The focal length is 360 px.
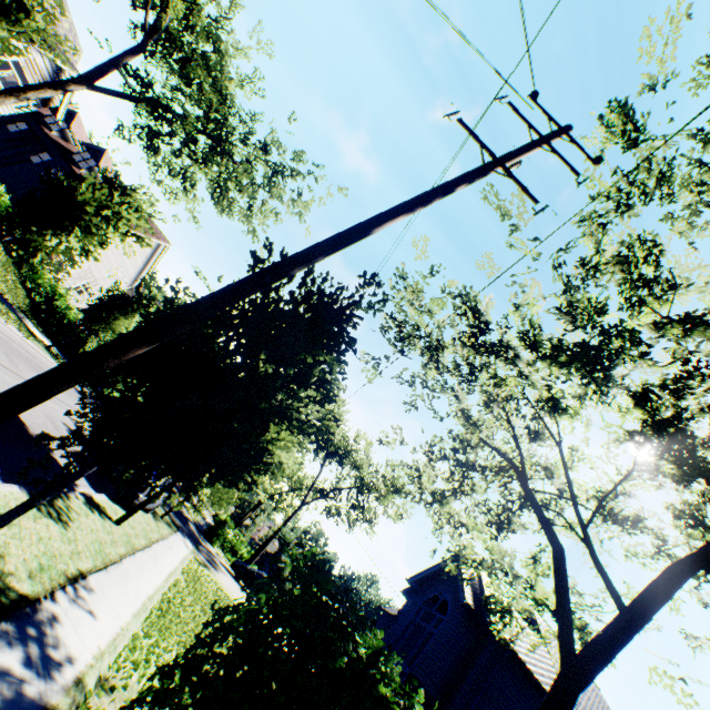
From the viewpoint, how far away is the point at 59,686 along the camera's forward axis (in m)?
4.34

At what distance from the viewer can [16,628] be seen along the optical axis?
4.31m

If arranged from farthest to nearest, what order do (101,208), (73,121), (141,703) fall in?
(73,121), (101,208), (141,703)

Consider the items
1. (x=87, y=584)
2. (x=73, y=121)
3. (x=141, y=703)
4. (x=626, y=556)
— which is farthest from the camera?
(x=73, y=121)

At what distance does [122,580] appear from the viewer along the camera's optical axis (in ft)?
26.7

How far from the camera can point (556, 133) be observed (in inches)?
286

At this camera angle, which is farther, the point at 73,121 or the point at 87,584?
the point at 73,121

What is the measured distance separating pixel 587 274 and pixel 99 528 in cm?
1286

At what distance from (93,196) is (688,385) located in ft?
65.2

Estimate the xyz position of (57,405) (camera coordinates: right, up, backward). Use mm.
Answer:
(-11452, -1941, -13648)

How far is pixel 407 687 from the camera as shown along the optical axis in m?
4.70

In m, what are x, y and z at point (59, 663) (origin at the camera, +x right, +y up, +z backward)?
(-3.82, -3.99, -4.59)

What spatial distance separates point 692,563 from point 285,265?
29.9ft

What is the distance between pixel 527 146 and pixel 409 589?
3458 centimetres

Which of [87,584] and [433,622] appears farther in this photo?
[433,622]

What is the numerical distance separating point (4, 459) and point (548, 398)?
12.0 meters

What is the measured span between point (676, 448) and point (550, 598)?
4687 mm

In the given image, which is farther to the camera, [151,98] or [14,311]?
[14,311]

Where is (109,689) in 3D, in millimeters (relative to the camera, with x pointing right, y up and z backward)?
(-3710, -5050, -5359)

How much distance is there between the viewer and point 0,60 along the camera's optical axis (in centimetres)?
877

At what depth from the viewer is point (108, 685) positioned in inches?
213

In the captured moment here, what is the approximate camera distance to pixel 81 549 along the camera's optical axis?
7266 mm

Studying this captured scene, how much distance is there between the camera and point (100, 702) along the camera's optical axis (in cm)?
499
